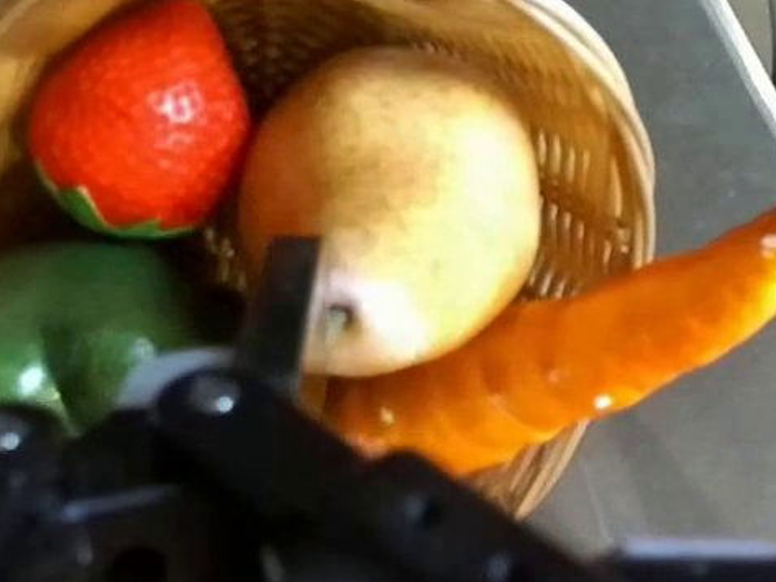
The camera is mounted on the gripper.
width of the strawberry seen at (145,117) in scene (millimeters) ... 40
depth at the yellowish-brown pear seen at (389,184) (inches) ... 9
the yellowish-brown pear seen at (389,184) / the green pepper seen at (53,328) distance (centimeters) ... 7
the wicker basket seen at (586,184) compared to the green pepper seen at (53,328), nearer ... green pepper
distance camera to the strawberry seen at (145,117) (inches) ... 9
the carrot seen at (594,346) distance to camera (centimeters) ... 22
